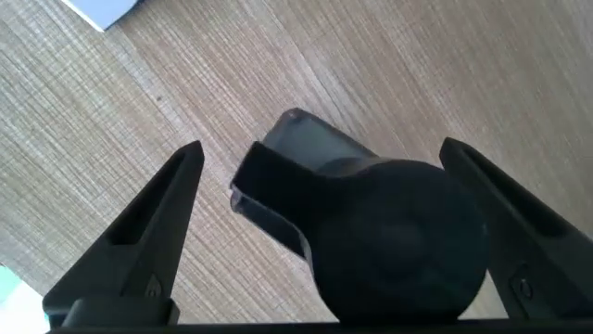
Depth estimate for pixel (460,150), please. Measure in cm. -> 10.8
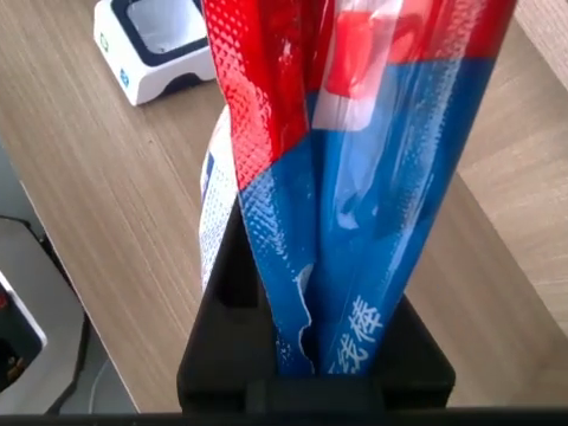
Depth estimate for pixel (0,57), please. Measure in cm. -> 34.5
